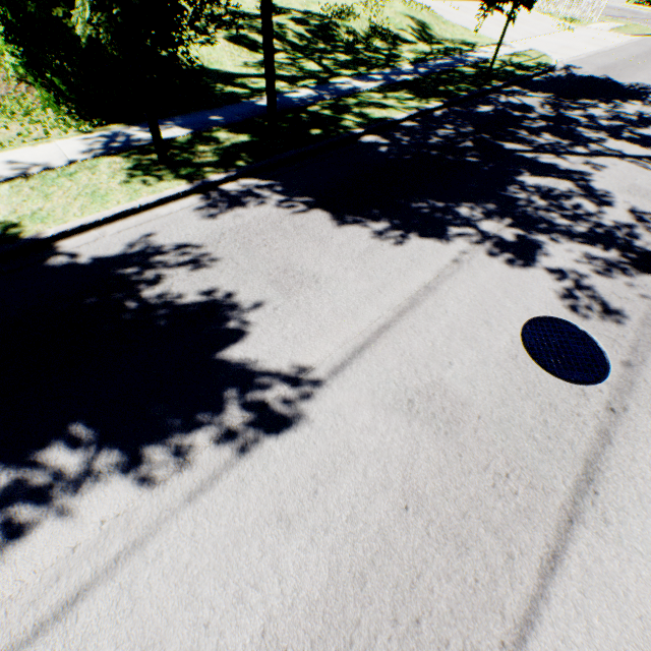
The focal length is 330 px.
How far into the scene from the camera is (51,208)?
5.47 m

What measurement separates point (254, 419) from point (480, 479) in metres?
2.44

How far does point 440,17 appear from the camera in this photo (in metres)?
17.7

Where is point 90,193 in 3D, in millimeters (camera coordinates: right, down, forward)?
(-4197, -2348, 5801)

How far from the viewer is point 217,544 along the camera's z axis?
2.85 metres

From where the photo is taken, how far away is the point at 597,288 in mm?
5277

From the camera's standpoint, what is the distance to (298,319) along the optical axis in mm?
4465

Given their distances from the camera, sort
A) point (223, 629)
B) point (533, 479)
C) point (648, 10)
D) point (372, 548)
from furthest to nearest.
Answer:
point (648, 10) > point (533, 479) > point (372, 548) > point (223, 629)

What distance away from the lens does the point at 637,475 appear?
11.3 ft

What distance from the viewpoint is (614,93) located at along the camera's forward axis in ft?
40.5

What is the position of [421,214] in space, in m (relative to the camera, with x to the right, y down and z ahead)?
(1.86, -2.15, 6.30)

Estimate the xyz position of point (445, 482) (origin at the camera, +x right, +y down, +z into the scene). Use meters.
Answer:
(1.21, 1.59, 3.29)

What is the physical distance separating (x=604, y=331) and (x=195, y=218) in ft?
22.0

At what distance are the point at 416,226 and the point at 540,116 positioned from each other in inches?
317

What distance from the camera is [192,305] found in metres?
4.50

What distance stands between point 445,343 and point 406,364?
2.25 feet

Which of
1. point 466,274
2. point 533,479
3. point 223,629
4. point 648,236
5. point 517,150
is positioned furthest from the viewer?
point 517,150

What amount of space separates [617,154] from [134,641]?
43.3 feet

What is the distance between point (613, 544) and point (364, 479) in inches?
94.0

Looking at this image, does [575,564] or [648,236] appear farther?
[648,236]

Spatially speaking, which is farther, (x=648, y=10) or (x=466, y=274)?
(x=648, y=10)

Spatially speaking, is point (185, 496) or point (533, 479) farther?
point (533, 479)

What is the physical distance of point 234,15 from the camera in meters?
5.43
